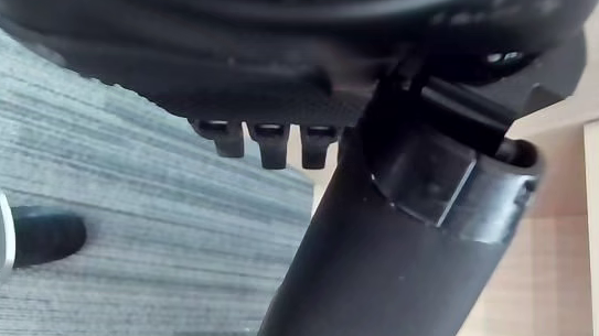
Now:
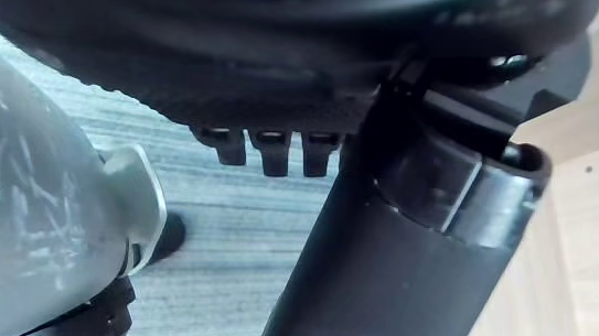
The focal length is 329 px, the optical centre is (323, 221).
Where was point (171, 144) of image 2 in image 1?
[88, 142]
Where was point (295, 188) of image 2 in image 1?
[213, 208]
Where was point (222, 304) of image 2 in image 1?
[110, 314]
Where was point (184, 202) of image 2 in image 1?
[90, 204]
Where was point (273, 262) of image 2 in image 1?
[174, 278]
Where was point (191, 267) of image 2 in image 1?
[83, 272]
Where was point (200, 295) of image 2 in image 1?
[87, 302]
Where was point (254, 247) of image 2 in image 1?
[157, 260]
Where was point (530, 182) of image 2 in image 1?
on the gripper
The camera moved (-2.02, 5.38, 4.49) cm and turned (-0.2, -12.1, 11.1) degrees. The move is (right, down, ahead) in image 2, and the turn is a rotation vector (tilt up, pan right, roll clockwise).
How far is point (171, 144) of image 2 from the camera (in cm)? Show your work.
Match in image 1: (88, 142)
Lens distortion: small
With the camera's turn undone = (88, 142) rotated by (0.2, 12.1, -11.1) degrees = (171, 185)
Parallax in y = 185 - 144 = 41 px
Pixels from centre = 185 - 221 = -36 px
Depth = (focal length · move down - pixels from centre · move ahead) / parallax = (329 · 5.38 - (-36) · 4.49) / 41 = (1770.02 - (-161.64)) / 41 = 1931.66 / 41 = 47.1 cm
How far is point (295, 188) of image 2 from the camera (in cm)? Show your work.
Match in image 1: (213, 208)
Lens distortion: small
With the camera's turn undone = (213, 208) rotated by (0.2, 12.1, -11.1) degrees = (285, 221)
Parallax in y = 221 - 188 = 33 px
Pixels from centre = 221 - 221 = 0 px
Depth = (focal length · move down - pixels from centre · move ahead) / parallax = (329 · 5.38 - 0 · 4.49) / 33 = (1770.02 - 0) / 33 = 1770.02 / 33 = 53.6 cm
